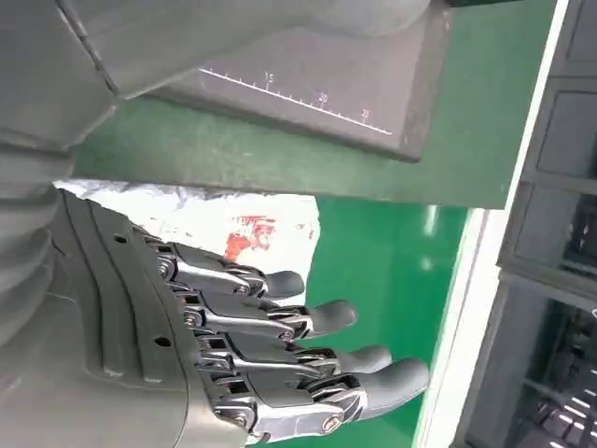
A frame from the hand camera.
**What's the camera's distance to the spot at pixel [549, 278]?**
1.965 m

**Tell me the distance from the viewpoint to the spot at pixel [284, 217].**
0.362 m

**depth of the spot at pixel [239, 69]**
0.238 m

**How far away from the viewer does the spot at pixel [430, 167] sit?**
0.454 m

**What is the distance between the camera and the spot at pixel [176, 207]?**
0.297 m

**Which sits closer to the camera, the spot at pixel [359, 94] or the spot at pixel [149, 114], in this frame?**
the spot at pixel [149, 114]

